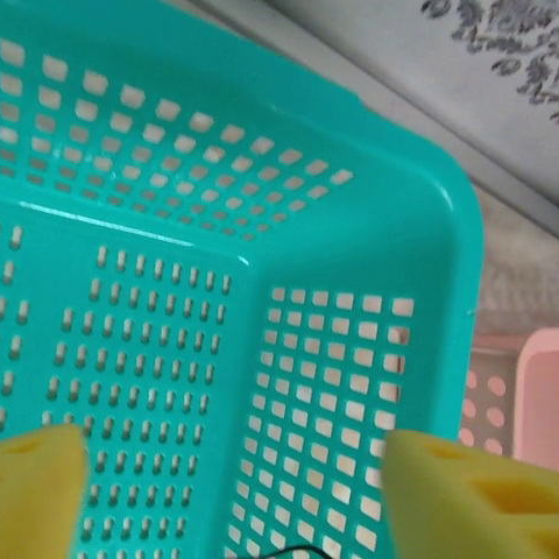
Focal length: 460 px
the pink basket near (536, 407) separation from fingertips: 333 mm.
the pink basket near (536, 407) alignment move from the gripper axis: Right by 223 mm and down by 156 mm.
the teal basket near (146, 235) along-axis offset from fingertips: 133 mm.
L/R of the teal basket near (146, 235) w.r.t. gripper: Left.
